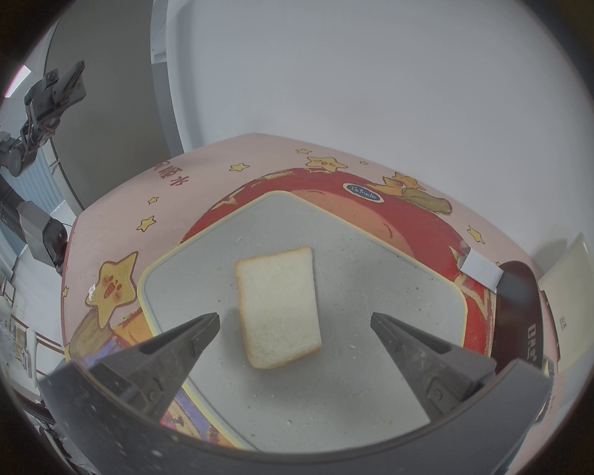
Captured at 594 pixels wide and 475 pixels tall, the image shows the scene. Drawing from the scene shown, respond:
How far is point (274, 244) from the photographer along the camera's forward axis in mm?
148

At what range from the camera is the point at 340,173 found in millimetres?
273

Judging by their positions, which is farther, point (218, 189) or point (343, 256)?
point (218, 189)

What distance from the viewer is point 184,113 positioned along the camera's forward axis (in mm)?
685

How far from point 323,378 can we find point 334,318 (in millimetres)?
41

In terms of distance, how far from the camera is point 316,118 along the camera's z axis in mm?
357

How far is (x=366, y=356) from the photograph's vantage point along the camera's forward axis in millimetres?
85

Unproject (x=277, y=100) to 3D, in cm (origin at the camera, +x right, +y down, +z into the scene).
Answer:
(-5.5, -40.2, 38.0)

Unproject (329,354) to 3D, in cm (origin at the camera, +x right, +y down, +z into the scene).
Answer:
(2.0, 7.4, 8.7)

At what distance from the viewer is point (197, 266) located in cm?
12.7

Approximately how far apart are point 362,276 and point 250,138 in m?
0.497

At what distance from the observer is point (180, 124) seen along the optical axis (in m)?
0.787

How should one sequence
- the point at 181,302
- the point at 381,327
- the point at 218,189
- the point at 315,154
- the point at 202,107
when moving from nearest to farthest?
1. the point at 381,327
2. the point at 181,302
3. the point at 218,189
4. the point at 315,154
5. the point at 202,107

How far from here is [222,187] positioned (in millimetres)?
222

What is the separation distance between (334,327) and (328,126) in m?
0.429

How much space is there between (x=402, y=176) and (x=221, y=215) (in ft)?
1.171

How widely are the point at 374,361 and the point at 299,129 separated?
19.83 inches

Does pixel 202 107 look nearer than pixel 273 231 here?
No

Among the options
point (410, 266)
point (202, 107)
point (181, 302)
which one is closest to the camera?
point (181, 302)

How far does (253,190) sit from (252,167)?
0.087 metres

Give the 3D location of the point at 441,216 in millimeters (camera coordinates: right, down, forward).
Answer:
(236, -35, 206)

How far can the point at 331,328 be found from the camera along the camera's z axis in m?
0.099

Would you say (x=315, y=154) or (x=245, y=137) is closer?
(x=315, y=154)
